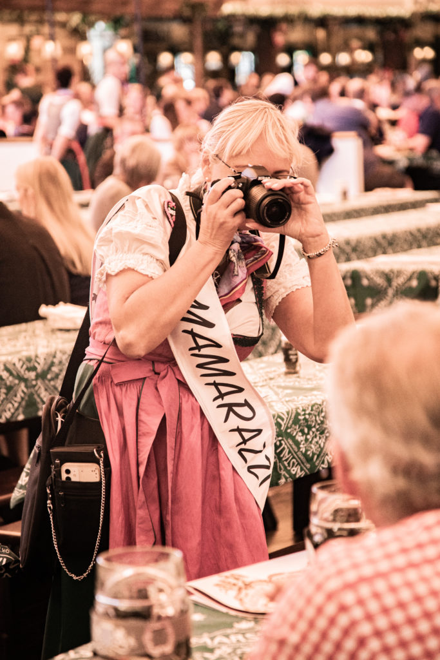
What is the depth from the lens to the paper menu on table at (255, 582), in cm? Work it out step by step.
Opposite edges: (189, 593), (308, 560)
Actual size across the line of sight ~ 16.5 cm
Apparent size = sqrt((308 - 189)**2 + (593 - 560)**2) = 123 px
Focal length ~ 1780 px
Distance = focal length * actual size / apparent size = 1780 * 16.5 / 123 = 238.8 cm
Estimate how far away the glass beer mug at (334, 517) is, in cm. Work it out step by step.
Opposite edges: (305, 548), (370, 521)
Actual size across the line of sight ~ 8.5 cm
Apparent size = sqrt((370 - 305)**2 + (548 - 521)**2) = 70 px
Distance = focal length * actual size / apparent size = 1780 * 8.5 / 70 = 216.1 cm
